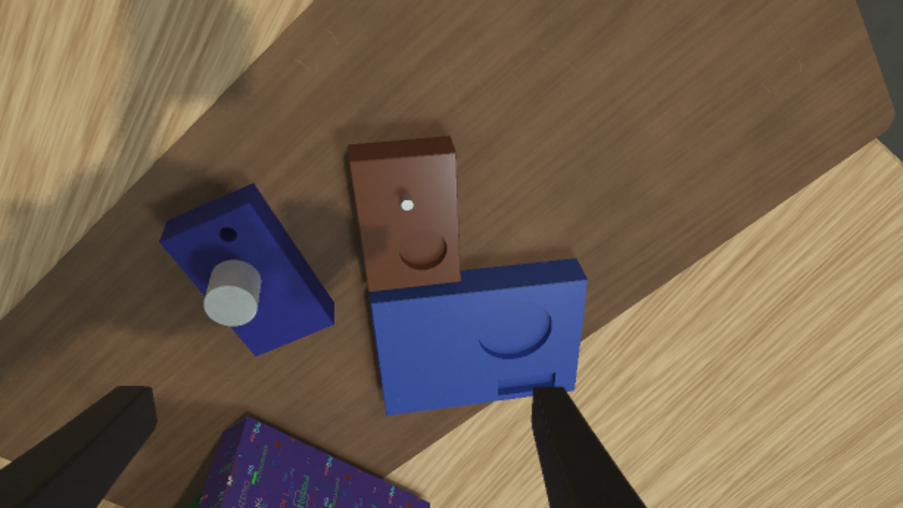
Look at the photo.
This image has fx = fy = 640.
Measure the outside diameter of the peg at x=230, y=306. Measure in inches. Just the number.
1.0
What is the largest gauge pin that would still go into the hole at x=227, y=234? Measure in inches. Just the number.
0.3
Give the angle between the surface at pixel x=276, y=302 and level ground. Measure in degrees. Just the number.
0
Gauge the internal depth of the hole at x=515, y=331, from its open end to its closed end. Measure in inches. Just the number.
0.2
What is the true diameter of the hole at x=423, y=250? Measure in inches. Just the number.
1.0
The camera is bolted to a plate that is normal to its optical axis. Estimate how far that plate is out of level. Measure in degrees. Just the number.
34
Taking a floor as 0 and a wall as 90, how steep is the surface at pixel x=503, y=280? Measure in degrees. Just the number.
90
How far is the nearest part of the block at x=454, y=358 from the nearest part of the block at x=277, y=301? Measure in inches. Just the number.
0.8
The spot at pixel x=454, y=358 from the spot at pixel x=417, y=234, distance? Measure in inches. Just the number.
3.3
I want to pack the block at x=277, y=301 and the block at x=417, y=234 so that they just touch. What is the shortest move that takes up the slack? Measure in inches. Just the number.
1.0
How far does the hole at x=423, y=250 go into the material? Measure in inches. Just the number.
0.2
